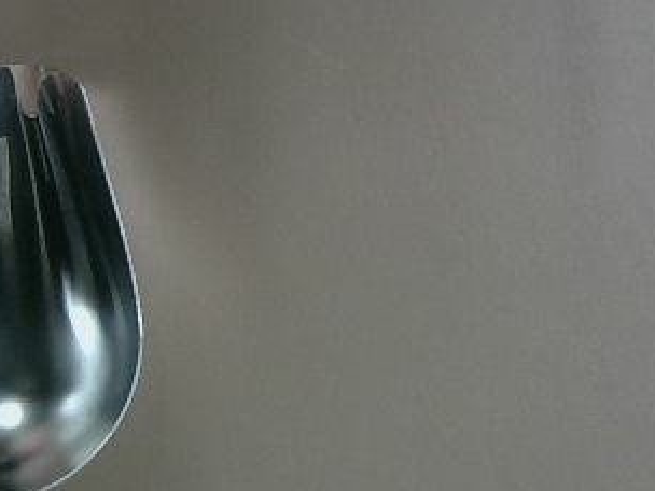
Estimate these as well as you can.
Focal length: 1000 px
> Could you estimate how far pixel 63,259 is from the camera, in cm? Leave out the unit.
34.3
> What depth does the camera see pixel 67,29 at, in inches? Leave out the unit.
14.0
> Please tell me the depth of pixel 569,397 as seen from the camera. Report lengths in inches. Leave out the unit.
14.3
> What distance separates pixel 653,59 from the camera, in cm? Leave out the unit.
35.7
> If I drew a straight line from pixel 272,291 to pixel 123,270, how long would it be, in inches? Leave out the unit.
2.2
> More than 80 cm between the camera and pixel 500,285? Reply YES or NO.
NO.
